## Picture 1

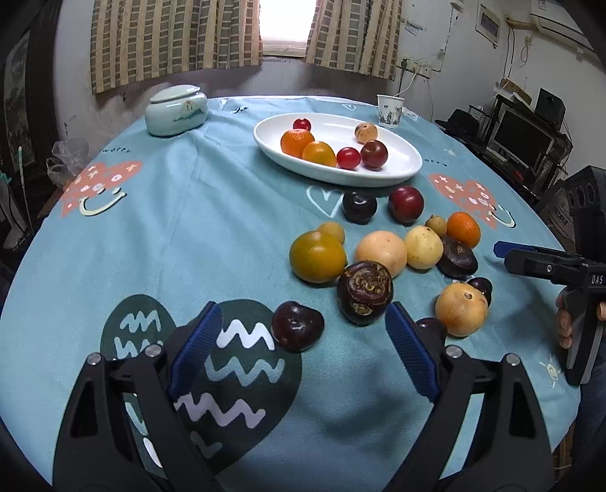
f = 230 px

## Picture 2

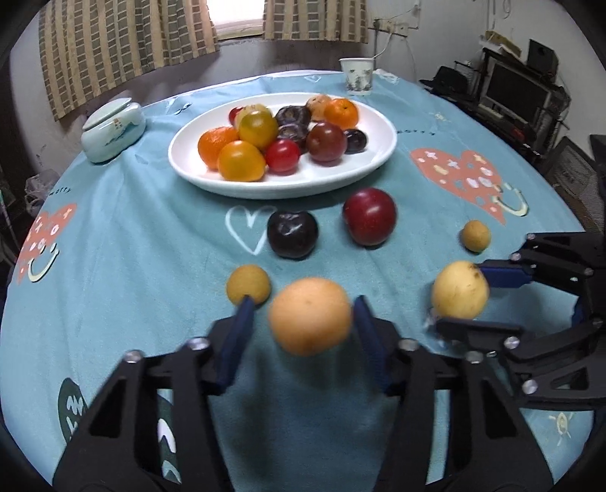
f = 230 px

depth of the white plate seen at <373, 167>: 17.3 cm.
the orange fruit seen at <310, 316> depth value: 10.7 cm.
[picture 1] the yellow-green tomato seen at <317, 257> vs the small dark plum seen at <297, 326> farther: The yellow-green tomato.
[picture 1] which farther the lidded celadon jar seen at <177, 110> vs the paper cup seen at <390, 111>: The paper cup.
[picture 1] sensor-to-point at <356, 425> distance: 9.9 cm.
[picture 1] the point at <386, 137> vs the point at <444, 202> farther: The point at <386, 137>.
